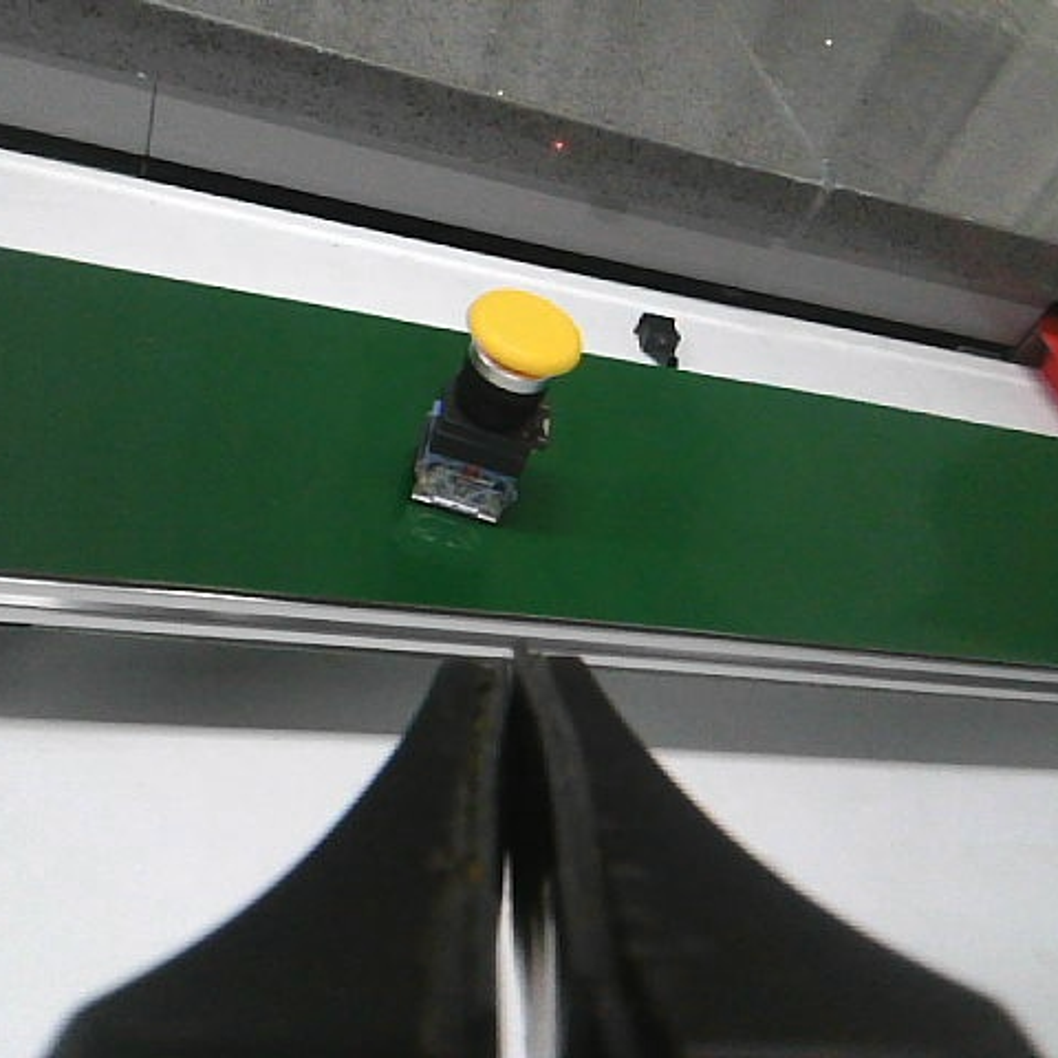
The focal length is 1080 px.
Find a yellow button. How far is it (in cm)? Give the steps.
Position in the image: (525, 331)
Endpoints: (471, 312), (579, 355)
Apparent size = √((579 - 471)² + (355 - 312)²) = 116 px
Real size ≈ 3.6 cm
Distance from the camera = focal length × real size / apparent size = 1080 × 3.6 / 116 = 33.5 cm
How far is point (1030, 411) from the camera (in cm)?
72.3
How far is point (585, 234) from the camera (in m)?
0.647
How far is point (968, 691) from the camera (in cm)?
42.3
